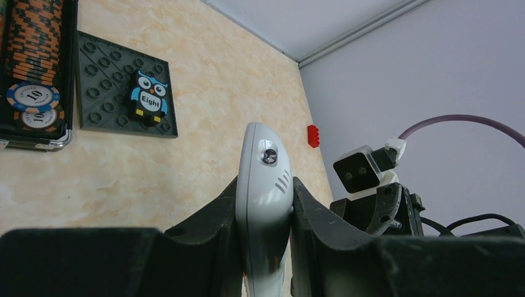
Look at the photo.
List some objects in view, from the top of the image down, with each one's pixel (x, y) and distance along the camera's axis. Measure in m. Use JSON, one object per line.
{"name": "poker chip", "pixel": [32, 54], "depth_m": 0.255}
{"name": "poker chip", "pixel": [28, 97], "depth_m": 0.257}
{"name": "black owl block", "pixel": [148, 103], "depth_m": 0.356}
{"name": "poker chip", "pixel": [52, 120], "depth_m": 0.263}
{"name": "red toy brick", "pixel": [312, 132], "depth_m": 0.807}

